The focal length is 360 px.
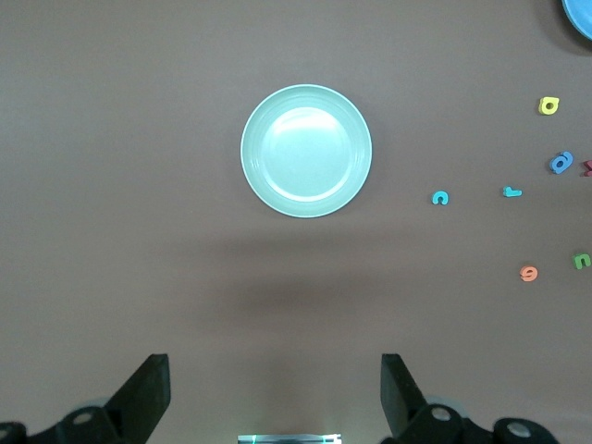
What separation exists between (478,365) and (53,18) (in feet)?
2.912

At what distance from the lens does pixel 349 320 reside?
2.026 feet

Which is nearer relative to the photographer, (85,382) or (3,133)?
(3,133)

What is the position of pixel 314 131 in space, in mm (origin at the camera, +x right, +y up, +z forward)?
(25, 145, 551)

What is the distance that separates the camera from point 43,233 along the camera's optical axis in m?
0.592

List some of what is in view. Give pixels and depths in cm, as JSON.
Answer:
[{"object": "green plate", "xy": [305, 151], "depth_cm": 55.7}]

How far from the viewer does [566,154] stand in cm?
55.4

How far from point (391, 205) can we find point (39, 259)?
1.955 feet

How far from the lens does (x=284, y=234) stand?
0.589 meters

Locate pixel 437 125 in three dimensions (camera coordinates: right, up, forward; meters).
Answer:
(0.214, 0.156, 0.553)

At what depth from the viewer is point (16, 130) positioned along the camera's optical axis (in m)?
0.559

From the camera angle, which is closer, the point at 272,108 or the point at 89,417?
the point at 89,417

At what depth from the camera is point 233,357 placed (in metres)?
0.633

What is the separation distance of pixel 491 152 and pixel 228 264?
45.9 centimetres

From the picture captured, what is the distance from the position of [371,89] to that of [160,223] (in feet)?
1.300

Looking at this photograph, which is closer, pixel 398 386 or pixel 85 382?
pixel 398 386

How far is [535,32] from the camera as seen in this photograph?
52.6cm

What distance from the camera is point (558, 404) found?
648 millimetres
